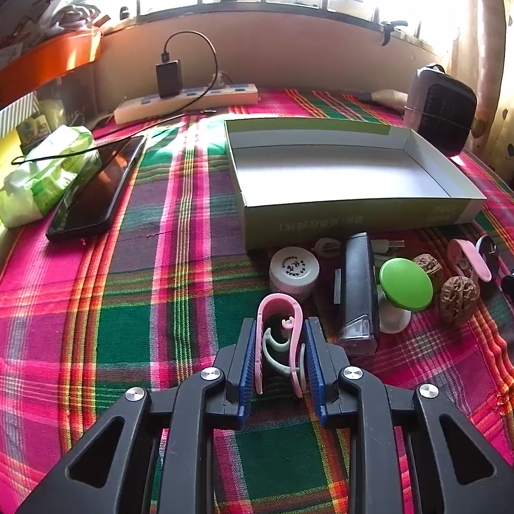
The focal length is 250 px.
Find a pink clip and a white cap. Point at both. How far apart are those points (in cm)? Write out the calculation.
Pink clip: pixel (466, 261), depth: about 15.6 cm
White cap: pixel (294, 266), depth: about 13.6 cm
Difference across the image: about 13.7 cm
Depth difference = 15.6 - 13.6 = 2.0 cm
Total distance = sqrt(difference across the image^2 + depth difference^2) = sqrt(13.7^2 + 2.0^2) = 13.8 cm
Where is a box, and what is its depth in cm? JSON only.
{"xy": [305, 178], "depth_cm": 22.2}
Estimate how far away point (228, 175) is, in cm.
21.8
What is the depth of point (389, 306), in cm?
13.4
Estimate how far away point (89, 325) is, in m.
0.120
